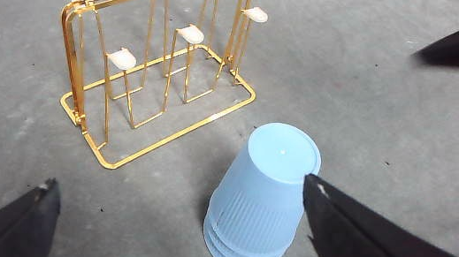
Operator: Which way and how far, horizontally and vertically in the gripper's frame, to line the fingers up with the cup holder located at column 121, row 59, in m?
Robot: 0.055 m left, 0.026 m down
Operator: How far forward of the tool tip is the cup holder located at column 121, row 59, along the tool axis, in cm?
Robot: 23.8 cm
